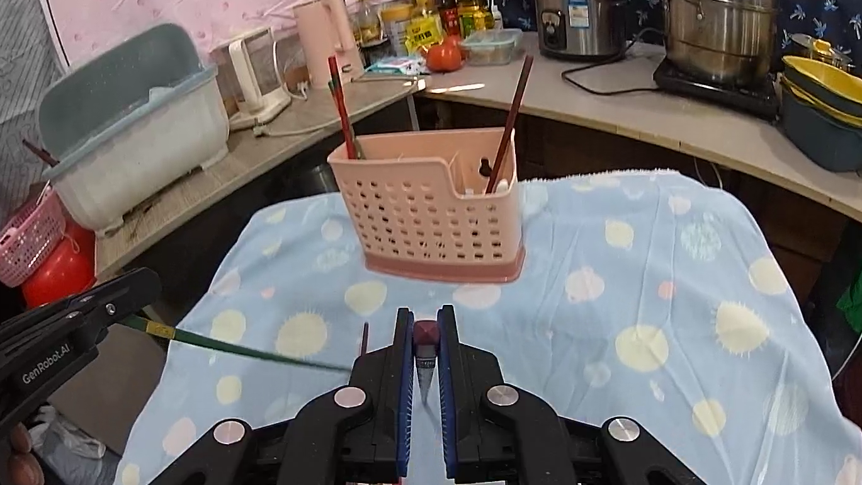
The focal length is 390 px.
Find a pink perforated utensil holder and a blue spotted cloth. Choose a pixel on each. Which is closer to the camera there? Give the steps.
Pink perforated utensil holder: at (415, 218), depth ≈ 39.0 cm
Blue spotted cloth: at (653, 306), depth ≈ 32.8 cm
Compare the depths: 32.8 < 39.0
Answer: blue spotted cloth
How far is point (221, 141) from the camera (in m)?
0.70
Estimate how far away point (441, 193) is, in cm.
36.1
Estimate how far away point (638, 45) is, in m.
0.99
